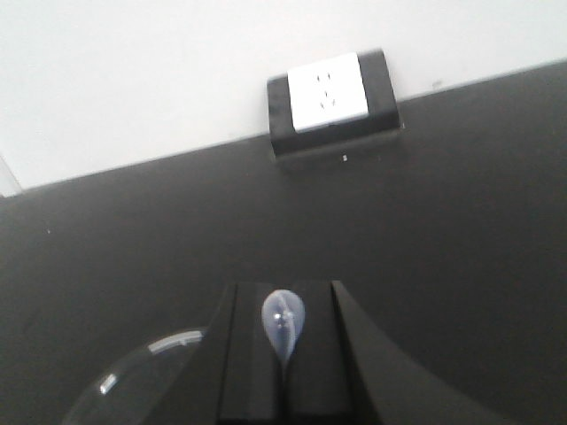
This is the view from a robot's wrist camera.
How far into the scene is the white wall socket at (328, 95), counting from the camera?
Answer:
about 50.9 centimeters
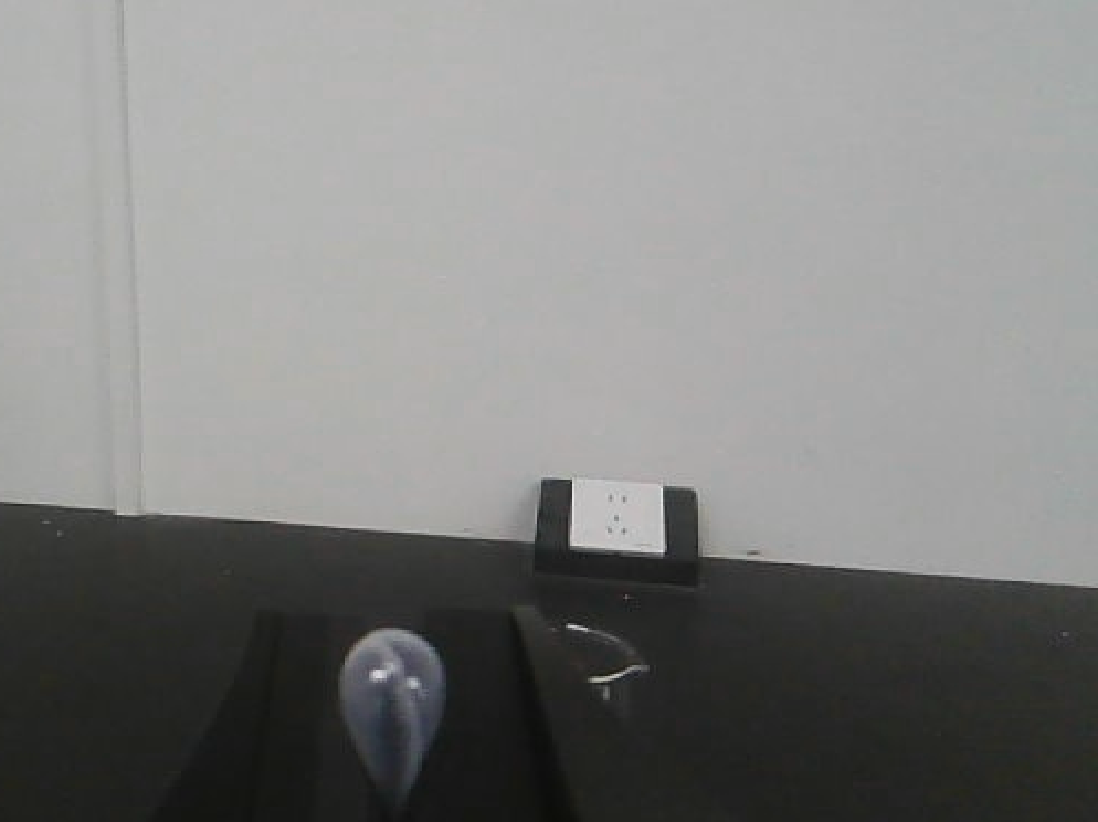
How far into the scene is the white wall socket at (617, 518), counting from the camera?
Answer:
about 102.1 centimeters
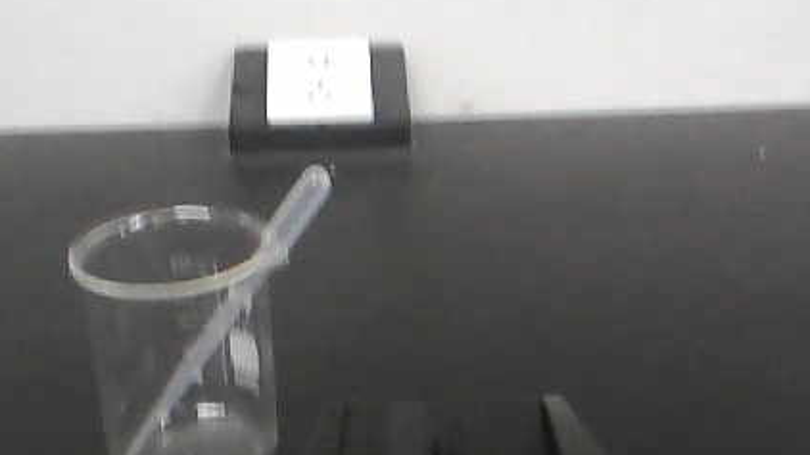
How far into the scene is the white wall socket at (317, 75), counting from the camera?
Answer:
about 79.7 centimeters
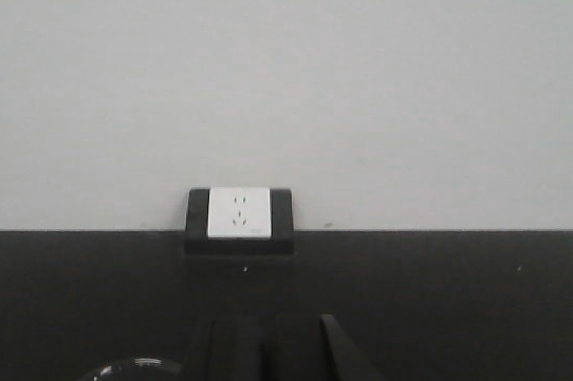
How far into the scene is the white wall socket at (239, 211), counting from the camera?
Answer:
about 72.2 centimeters
